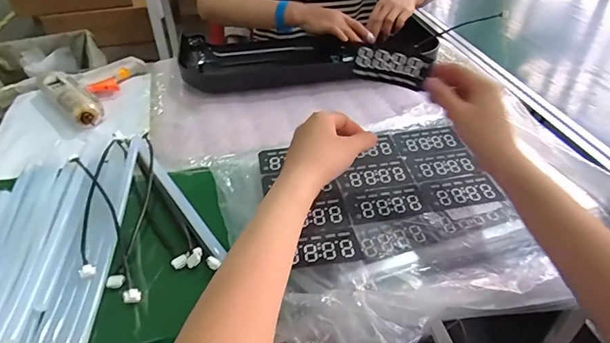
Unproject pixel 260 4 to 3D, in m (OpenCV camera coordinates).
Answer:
(-0.091, -0.345, 0.846)

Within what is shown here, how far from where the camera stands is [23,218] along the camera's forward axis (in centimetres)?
48.8

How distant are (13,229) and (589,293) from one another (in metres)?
0.579

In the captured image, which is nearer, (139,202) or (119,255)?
(119,255)

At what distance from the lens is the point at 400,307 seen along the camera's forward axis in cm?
36.4

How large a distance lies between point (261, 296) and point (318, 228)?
0.492ft

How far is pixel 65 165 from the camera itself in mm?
570

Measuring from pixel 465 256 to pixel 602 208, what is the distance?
19.3 cm

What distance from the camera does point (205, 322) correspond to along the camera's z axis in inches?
11.99

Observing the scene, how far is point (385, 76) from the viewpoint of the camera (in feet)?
1.591

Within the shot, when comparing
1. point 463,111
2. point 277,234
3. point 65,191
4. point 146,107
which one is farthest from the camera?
point 146,107

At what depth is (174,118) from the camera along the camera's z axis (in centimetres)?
63.7

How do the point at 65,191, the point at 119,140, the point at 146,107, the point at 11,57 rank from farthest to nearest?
1. the point at 11,57
2. the point at 146,107
3. the point at 119,140
4. the point at 65,191

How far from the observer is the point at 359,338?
350mm

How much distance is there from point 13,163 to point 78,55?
137.8 centimetres

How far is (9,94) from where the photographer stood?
53.54 inches

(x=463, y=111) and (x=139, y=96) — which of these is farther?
(x=139, y=96)

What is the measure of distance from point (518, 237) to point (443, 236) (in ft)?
0.271

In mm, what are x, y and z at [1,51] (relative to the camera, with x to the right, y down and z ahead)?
(-1178, -472, 1668)

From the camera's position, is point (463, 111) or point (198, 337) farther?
point (463, 111)

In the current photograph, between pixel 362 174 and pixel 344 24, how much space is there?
0.383 m

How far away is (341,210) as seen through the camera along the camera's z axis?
1.575 ft

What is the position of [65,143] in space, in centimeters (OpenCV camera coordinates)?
(-34.5, -4.2, 62.1)
